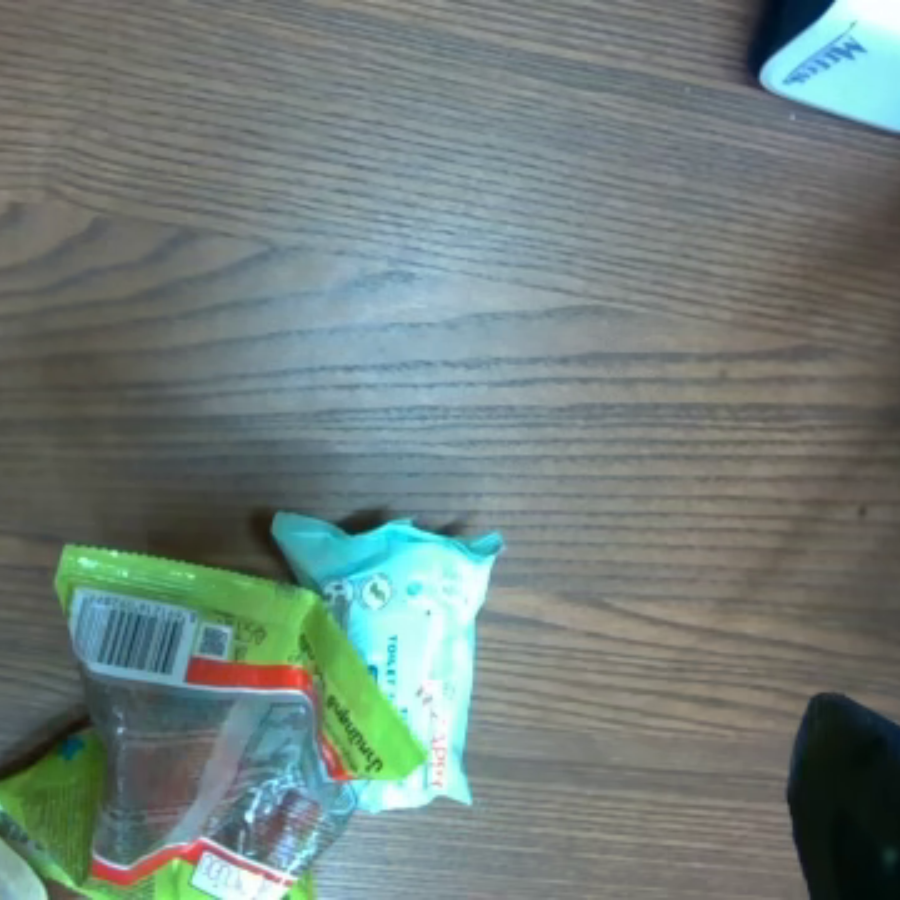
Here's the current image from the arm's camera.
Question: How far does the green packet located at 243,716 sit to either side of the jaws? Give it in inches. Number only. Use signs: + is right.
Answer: -1.3

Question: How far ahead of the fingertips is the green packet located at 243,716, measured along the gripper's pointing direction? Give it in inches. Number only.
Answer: 5.0

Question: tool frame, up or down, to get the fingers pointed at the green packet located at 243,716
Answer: down

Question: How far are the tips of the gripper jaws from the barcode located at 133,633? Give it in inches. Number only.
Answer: 6.5

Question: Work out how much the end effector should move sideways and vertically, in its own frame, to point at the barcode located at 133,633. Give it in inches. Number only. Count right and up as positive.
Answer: [-2.6, -3.3]

